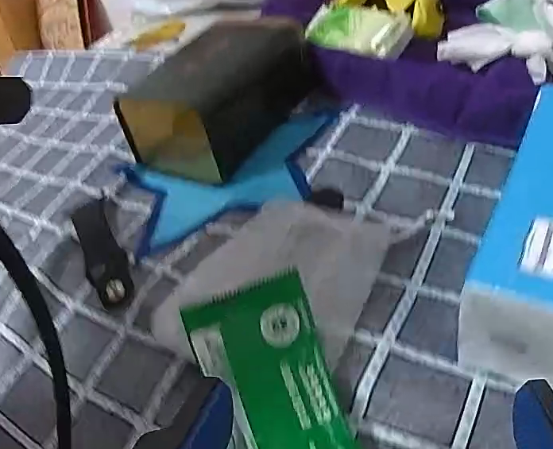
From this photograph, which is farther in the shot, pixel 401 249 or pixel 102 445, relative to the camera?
pixel 401 249

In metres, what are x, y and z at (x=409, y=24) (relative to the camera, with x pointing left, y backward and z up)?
(-0.098, -0.351, 0.159)

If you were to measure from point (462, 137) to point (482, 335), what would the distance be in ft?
0.532

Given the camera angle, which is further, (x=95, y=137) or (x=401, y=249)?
(x=95, y=137)

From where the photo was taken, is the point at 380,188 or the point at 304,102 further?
the point at 304,102

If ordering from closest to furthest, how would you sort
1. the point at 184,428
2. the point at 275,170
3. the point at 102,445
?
the point at 184,428, the point at 102,445, the point at 275,170

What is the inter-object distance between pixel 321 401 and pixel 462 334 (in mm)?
61

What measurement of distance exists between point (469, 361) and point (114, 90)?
1.260 feet

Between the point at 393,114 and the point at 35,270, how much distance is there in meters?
0.252

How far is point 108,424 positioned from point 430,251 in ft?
0.584

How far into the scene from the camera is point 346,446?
0.551ft

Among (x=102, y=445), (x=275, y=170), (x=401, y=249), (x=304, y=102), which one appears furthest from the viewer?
(x=304, y=102)

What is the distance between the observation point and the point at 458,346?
18.1cm

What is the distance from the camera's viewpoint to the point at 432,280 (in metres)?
0.224

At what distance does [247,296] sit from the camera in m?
0.209

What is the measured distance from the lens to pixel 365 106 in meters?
0.330

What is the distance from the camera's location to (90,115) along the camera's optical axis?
1.355 feet

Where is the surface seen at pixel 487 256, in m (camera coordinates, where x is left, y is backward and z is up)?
(-0.074, -0.160, -0.011)

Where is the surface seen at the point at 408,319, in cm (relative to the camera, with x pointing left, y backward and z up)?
(-5.8, -20.9, -4.2)

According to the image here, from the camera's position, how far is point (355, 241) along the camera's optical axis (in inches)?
9.56

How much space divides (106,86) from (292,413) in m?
0.371

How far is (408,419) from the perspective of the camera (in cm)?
17.4

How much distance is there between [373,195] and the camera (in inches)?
10.76
